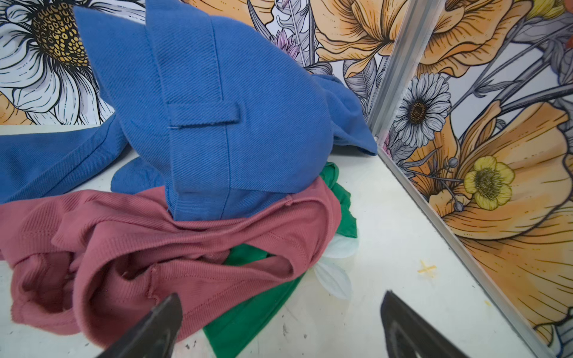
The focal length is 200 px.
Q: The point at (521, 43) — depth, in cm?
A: 22.9 centimeters
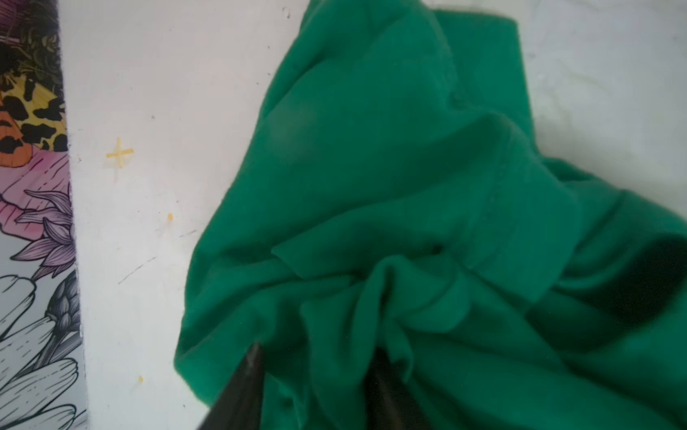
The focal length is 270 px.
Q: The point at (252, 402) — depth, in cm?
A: 6.4 centimeters
